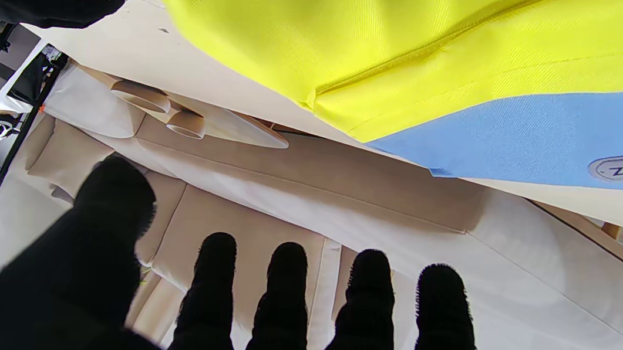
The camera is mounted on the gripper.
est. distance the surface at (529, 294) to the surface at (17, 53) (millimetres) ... 1723
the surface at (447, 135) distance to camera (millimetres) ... 284
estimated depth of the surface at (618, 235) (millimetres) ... 516
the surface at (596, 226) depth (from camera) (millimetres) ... 522
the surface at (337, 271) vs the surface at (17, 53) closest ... surface at (337, 271)
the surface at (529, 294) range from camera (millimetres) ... 509
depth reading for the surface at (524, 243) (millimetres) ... 527
